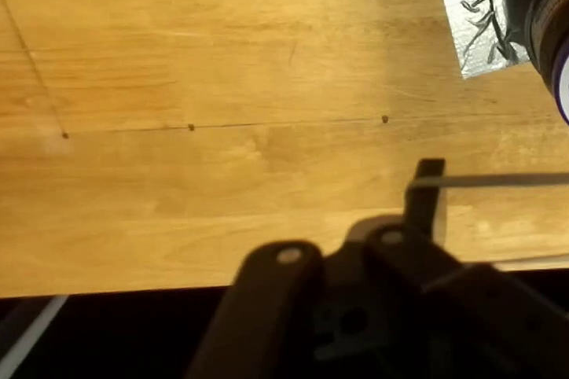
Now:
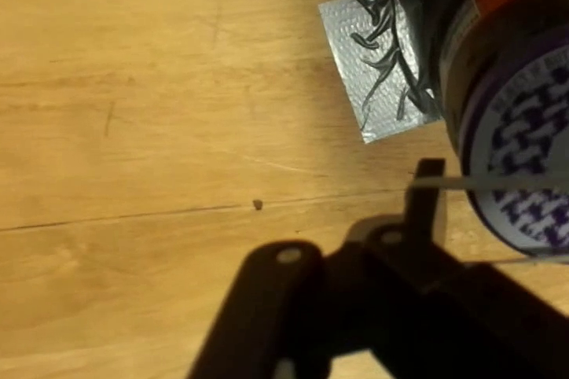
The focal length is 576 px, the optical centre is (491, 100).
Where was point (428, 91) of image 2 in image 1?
[512, 44]
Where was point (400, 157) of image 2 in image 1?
[486, 90]
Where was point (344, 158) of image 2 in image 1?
[448, 89]
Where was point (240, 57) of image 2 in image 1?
[384, 14]
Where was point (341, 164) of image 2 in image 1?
[445, 93]
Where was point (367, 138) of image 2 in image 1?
[465, 75]
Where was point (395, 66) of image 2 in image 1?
[489, 25]
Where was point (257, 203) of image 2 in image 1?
[384, 118]
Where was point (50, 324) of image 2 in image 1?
[236, 195]
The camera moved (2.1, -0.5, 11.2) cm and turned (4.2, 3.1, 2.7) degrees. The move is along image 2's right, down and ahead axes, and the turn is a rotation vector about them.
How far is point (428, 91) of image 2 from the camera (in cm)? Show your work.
In image 1: (512, 44)
Lens distortion: small
Without the rotation = (512, 44) rotated by (-4.2, -3.1, -2.7) degrees = (479, 86)
Shift in x = 479 - 428 = 51 px
Pixels from centre = 479 - 491 = -12 px
Depth = (focal length * move right - pixels from centre * move ahead) / shift = (576 * 2.1 - (-12) * 11.2) / 51 = (1209.6 - (-134.4)) / 51 = 1344 / 51 = 26.4 cm
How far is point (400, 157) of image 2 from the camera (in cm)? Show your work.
In image 1: (486, 90)
Lens distortion: small
Without the rotation = (486, 90) rotated by (-4.2, -3.1, -2.7) degrees = (455, 133)
Shift in x = 455 - 400 = 55 px
Pixels from centre = 455 - 491 = -36 px
Depth = (focal length * move right - pixels from centre * move ahead) / shift = (576 * 2.1 - (-36) * 11.2) / 55 = (1209.6 - (-403.2)) / 55 = 1612.8 / 55 = 29.3 cm
